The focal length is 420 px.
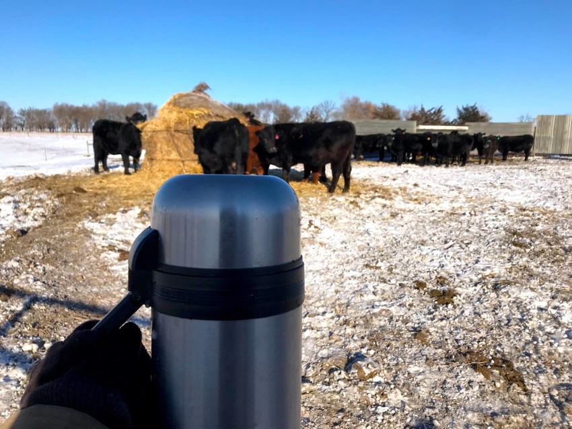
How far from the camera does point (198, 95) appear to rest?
42.9 ft

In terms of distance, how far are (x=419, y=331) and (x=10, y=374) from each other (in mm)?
2959

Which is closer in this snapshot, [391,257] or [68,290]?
[68,290]

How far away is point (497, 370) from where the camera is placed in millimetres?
2918

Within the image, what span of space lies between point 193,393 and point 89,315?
10.2 ft

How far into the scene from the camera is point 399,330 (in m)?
3.48

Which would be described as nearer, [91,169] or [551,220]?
[551,220]

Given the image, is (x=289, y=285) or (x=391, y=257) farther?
(x=391, y=257)

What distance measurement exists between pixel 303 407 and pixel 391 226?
4.25 metres

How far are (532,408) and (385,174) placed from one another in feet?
32.9

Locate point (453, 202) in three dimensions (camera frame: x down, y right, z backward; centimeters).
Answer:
(-24, 316, -801)

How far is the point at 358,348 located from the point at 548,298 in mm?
1967

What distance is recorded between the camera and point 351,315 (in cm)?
373

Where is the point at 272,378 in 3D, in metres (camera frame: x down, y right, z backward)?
(0.36, -0.03, -0.94)

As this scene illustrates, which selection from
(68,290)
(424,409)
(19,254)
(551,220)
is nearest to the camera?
(424,409)

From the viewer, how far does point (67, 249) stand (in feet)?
16.5

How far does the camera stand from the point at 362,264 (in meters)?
4.96

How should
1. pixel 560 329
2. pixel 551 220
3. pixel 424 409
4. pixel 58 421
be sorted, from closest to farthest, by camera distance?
pixel 58 421 < pixel 424 409 < pixel 560 329 < pixel 551 220

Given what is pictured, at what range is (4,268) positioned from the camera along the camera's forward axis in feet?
14.4

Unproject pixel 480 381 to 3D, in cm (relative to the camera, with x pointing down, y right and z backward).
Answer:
(111, 130, -282)

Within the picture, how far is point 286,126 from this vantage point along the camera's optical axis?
988cm

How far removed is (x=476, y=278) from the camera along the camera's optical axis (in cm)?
442

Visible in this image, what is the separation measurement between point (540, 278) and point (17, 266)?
213 inches
